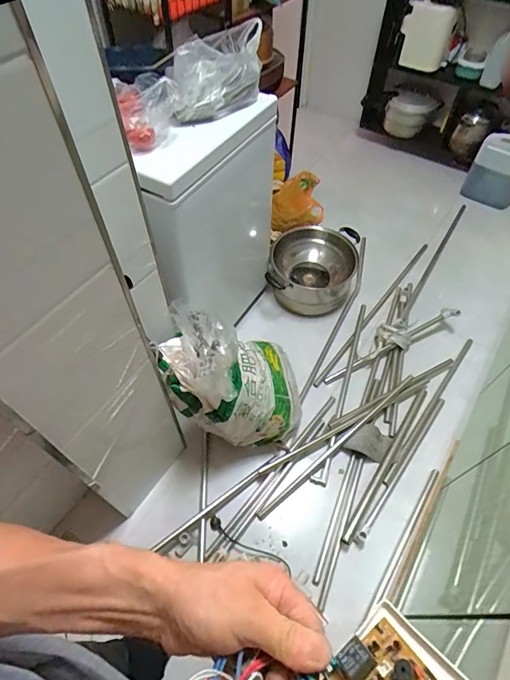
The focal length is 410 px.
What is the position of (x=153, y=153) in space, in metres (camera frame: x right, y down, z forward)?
(-0.253, -0.468, 1.020)

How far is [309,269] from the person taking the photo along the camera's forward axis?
6.035ft

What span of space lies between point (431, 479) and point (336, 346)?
0.610m

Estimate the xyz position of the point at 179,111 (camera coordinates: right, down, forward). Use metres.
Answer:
(-0.191, -0.573, 1.022)

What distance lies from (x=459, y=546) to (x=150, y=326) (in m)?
1.160

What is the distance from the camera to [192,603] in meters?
0.280

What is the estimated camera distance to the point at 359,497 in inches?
52.35

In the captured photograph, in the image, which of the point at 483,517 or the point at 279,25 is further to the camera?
the point at 279,25

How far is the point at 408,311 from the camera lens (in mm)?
1779

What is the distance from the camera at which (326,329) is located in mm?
1757

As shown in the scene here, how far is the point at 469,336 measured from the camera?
171.7 centimetres

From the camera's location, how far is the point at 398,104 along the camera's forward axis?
236.0cm

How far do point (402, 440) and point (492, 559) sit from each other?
1.387 feet

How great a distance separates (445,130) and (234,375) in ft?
6.910

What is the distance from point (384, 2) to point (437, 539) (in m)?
2.441

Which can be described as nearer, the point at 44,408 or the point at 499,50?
the point at 44,408

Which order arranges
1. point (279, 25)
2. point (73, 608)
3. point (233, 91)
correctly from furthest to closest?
1. point (279, 25)
2. point (233, 91)
3. point (73, 608)

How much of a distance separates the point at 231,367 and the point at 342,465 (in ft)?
1.878

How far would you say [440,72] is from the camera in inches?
85.29

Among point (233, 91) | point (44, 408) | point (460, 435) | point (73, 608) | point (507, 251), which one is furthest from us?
point (507, 251)

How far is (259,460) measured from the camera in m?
1.396

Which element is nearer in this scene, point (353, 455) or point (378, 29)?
point (353, 455)

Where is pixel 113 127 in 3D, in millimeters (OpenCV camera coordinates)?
(-257, -386, 739)
